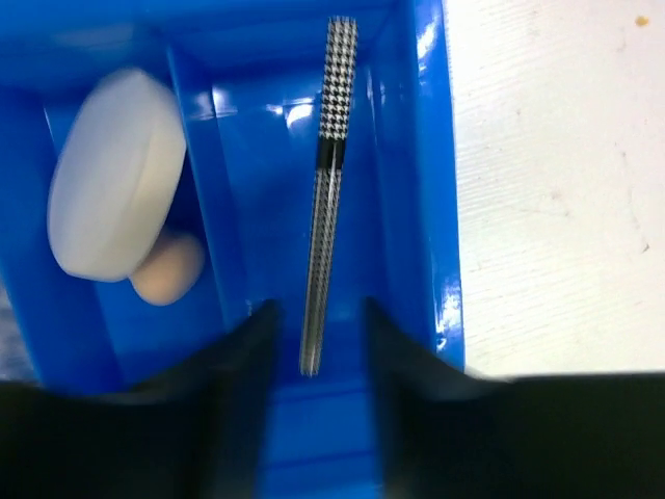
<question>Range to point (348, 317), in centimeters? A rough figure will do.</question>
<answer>The camera is 23 centimeters from point (348, 317).</answer>
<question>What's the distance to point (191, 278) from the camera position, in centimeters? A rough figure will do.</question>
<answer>20 centimeters from the camera.</answer>
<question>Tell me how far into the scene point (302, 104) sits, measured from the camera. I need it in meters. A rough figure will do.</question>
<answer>I'd estimate 0.20 meters.</answer>
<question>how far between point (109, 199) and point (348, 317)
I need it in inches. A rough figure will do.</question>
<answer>Approximately 5 inches.</answer>
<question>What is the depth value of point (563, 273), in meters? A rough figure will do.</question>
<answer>Roughly 0.24 meters from the viewpoint.</answer>
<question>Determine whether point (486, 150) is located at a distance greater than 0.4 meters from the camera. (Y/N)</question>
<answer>N.</answer>
